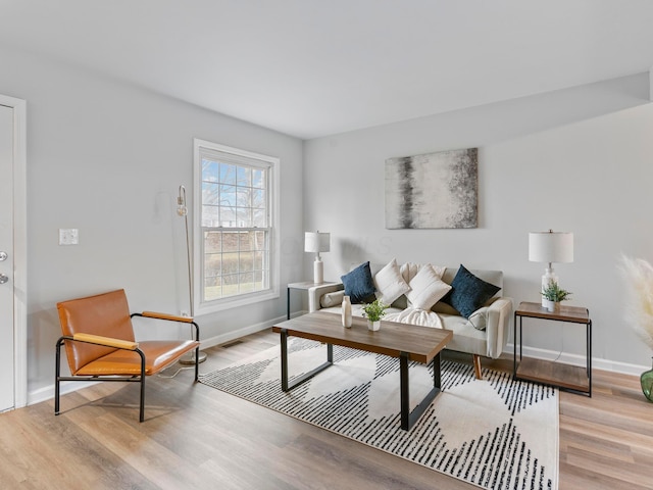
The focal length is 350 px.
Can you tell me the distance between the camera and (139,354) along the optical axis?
2.56m

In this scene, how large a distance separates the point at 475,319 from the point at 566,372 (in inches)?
35.7

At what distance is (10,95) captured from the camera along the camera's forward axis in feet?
8.32

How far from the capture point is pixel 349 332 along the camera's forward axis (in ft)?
9.10

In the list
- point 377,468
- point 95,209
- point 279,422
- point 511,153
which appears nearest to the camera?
point 377,468

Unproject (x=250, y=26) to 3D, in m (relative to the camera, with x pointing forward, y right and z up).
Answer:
(2.29, -0.49, 1.41)

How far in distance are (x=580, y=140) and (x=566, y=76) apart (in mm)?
597

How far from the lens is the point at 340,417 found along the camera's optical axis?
243 cm

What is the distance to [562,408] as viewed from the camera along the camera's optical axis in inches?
99.7

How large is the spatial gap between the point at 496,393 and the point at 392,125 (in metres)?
3.12

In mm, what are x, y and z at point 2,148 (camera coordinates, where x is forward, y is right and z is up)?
(2484, -2272, 676)

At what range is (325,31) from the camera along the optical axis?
235cm

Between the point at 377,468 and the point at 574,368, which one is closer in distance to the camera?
the point at 377,468

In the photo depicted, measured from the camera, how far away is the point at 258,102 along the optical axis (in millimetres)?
3637

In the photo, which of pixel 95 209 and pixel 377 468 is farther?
pixel 95 209

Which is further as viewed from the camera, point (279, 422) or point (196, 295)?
point (196, 295)

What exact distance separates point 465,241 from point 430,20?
2.31 meters

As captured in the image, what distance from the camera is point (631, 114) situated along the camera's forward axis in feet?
10.0

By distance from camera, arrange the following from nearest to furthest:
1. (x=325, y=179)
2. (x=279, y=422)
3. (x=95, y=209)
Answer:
(x=279, y=422), (x=95, y=209), (x=325, y=179)

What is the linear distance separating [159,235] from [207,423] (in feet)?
6.14

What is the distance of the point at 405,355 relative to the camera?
231cm

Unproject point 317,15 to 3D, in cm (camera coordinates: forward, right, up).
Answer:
(219, -5, 142)

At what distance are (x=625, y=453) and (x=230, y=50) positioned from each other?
359 centimetres
